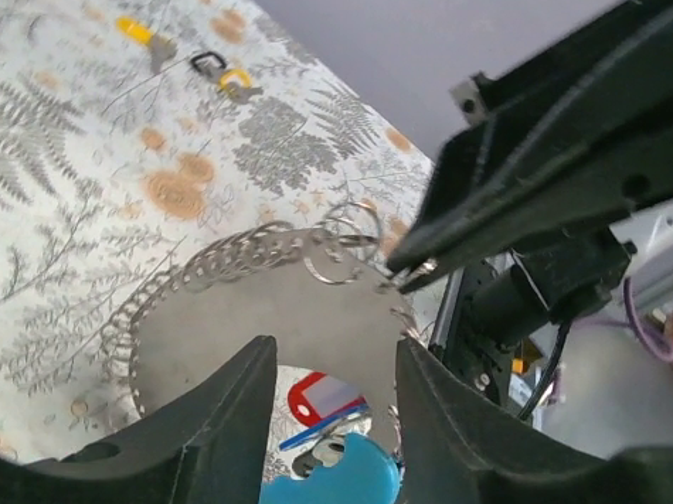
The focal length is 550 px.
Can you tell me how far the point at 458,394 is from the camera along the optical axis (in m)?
0.100

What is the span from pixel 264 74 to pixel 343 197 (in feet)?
0.557

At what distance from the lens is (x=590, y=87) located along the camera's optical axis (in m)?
0.166

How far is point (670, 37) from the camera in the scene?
158mm

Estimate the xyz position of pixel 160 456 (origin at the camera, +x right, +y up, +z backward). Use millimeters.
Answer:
(-23, -26, -70)

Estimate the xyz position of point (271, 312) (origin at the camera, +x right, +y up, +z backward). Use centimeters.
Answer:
(-2.3, -2.2, -19.9)

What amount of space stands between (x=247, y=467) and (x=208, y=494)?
0.030 meters

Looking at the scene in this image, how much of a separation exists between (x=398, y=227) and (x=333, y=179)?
8.3cm

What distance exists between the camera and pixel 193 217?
0.399 m

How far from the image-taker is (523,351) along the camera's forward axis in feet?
1.833

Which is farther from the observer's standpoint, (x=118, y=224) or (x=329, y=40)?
(x=329, y=40)

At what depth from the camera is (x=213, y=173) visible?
44.2 centimetres

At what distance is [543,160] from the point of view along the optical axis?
16.9 cm

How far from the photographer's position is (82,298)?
0.308 meters

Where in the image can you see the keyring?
(208, 264)

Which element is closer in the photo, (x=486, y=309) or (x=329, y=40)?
(x=486, y=309)

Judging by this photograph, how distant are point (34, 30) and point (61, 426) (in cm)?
31.3

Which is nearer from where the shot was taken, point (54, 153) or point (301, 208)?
point (54, 153)
